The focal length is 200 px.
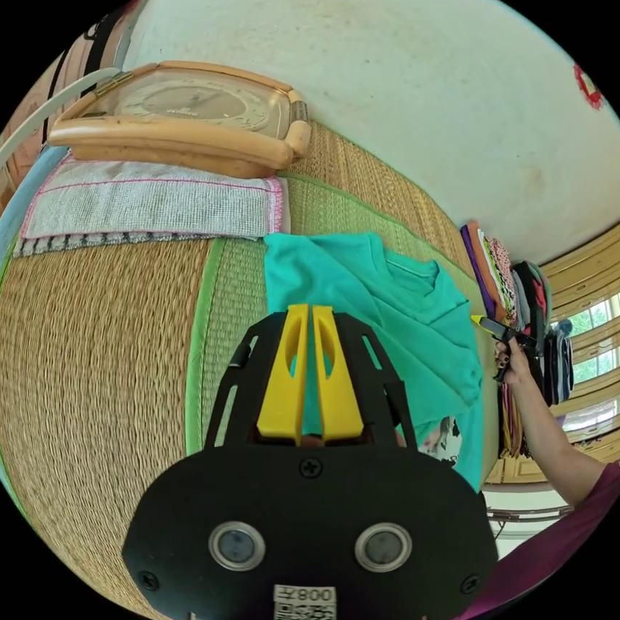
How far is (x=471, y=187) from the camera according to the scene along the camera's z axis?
613 mm

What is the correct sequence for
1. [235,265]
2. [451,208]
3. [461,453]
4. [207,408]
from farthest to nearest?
1. [451,208]
2. [461,453]
3. [235,265]
4. [207,408]

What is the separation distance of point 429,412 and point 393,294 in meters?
0.23

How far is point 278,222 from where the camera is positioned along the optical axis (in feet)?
0.77

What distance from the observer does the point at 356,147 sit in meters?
0.50

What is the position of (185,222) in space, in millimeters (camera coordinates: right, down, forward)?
(-135, -95, 184)

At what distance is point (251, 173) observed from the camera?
240 millimetres

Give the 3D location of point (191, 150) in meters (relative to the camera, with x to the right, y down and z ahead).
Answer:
(-0.143, -0.192, 0.173)

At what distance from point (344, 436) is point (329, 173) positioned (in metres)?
0.46

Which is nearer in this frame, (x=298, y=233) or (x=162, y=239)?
(x=162, y=239)

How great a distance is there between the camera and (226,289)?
20.9 centimetres

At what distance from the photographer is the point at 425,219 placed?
0.58 meters

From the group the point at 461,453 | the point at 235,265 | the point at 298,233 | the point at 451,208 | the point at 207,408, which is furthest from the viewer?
the point at 451,208

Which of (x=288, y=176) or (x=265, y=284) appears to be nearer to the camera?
(x=265, y=284)

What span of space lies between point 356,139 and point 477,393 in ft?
2.73

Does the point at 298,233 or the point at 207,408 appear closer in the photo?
the point at 207,408

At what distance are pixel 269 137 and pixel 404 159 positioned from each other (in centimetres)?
61.9

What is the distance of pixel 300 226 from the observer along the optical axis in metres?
0.29

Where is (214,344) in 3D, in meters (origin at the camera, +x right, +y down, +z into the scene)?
(-0.095, 0.033, 0.187)

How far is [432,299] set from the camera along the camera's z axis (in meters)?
0.41

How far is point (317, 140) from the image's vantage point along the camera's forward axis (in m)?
0.40

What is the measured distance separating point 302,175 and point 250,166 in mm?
132

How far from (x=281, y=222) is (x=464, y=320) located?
1.652 feet
